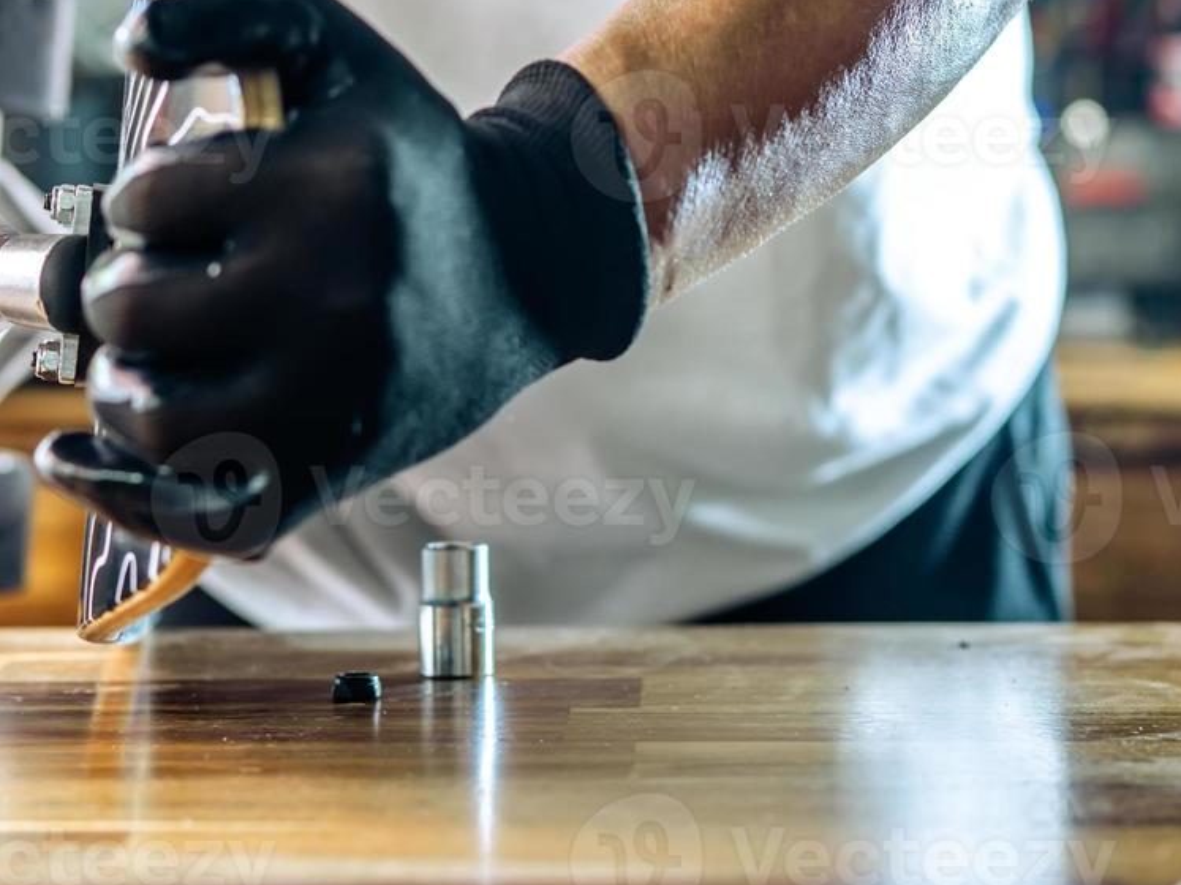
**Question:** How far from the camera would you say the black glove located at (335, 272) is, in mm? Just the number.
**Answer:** 809

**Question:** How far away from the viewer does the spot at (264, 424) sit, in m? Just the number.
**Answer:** 0.812

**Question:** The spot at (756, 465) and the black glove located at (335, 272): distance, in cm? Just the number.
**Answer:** 41.7

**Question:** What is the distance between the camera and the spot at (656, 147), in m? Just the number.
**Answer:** 0.879

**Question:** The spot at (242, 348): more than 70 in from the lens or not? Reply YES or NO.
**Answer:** NO

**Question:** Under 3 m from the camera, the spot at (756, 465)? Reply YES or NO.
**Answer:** YES

